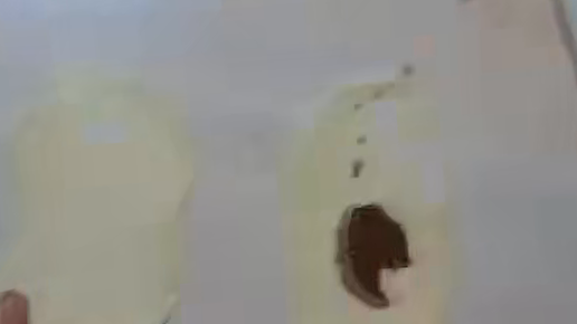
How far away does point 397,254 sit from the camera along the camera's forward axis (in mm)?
430

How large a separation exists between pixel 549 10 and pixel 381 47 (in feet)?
0.313

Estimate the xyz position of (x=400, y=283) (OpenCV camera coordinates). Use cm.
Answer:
(6.1, 6.6, 42.8)

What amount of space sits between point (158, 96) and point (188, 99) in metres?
0.017

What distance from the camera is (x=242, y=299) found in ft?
1.483

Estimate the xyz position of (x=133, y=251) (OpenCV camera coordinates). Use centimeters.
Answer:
(-8.5, 5.0, 43.6)

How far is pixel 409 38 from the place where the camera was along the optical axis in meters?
0.465

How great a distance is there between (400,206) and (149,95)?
0.154 metres

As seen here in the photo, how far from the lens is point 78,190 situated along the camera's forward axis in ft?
1.399

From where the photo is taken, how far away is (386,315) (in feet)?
1.387

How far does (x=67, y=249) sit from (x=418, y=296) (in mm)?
190

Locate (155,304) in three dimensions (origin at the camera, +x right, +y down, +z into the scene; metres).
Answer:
(-0.073, 0.079, 0.436)

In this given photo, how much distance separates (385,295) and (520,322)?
90mm

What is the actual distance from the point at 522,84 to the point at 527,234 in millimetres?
86

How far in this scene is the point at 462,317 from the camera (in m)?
0.462

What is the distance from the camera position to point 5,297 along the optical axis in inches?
15.67

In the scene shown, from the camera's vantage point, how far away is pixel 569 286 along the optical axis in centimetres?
45.0

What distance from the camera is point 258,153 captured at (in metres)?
0.463
